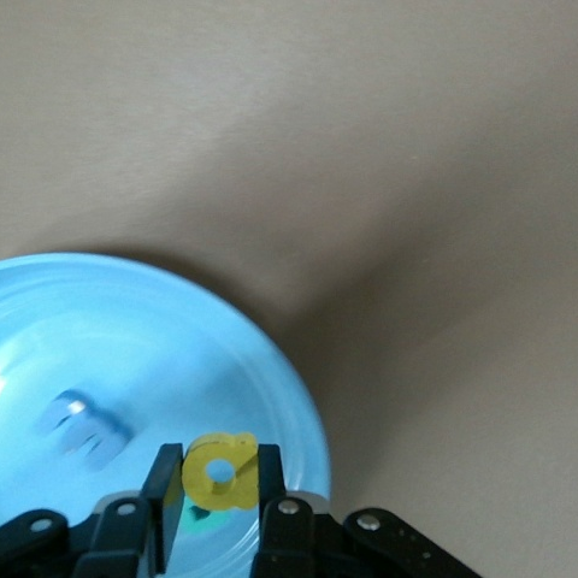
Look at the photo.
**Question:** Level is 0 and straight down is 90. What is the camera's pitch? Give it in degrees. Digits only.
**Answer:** 76

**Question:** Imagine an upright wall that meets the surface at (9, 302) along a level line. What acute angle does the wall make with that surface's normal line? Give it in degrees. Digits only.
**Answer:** 30

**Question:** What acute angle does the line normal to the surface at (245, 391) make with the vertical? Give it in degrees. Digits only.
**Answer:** 21

